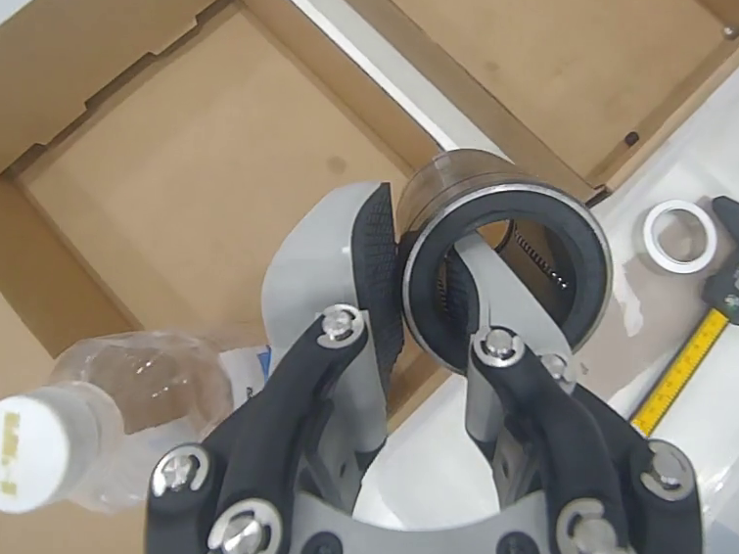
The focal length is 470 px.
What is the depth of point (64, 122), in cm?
30.5
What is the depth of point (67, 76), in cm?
29.2
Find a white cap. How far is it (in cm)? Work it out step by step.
Location: (30, 448)
Opposite edges: (18, 395), (48, 502)
Apparent size = √((48 − 18)² + (502 − 395)²) = 111 px
Real size ≈ 2.8 cm
Depth = focal length × real size ÷ apparent size = 470 × 2.8 ÷ 111 = 11.9 cm
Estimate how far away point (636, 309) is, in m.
0.305
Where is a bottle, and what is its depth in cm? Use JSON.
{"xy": [87, 438], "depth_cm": 12.1}
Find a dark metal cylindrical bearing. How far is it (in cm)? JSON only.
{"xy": [552, 244], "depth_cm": 13.4}
